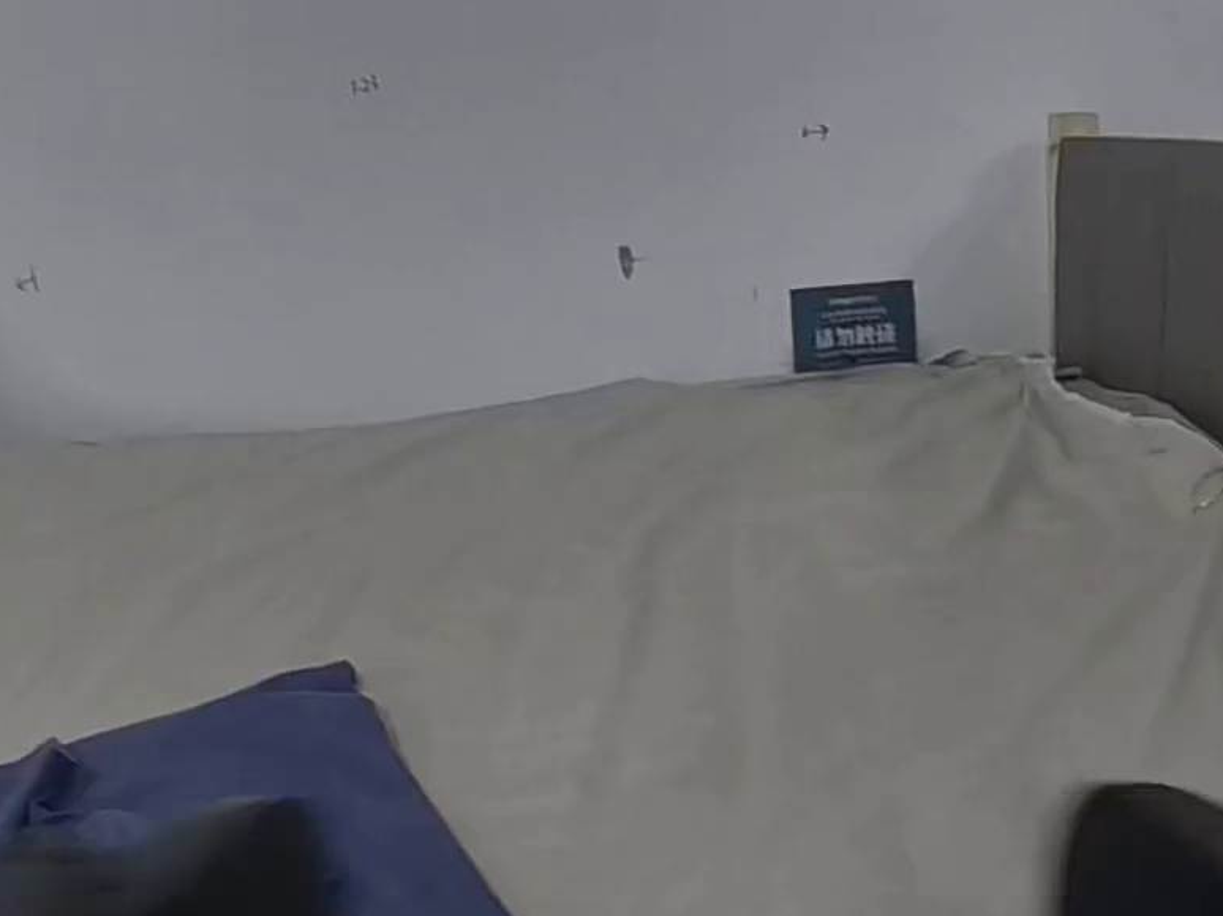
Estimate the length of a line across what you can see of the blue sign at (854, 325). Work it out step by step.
Physical span ~ 17.4 cm
Edge pixels: (792, 331), (913, 321)
Apparent span = sqrt((913 - 792)**2 + (331 - 321)**2) = 121 px
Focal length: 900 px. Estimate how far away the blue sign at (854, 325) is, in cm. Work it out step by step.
Depth = focal length * physical span / apparent span = 900 * 17.4 / 121 = 129.4 cm
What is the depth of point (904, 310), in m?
1.24
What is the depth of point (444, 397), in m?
1.25
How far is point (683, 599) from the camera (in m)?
0.65
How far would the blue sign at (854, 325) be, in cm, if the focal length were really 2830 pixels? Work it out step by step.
Depth = focal length * physical span / apparent span = 2830 * 17.4 / 121 = 407.0 cm
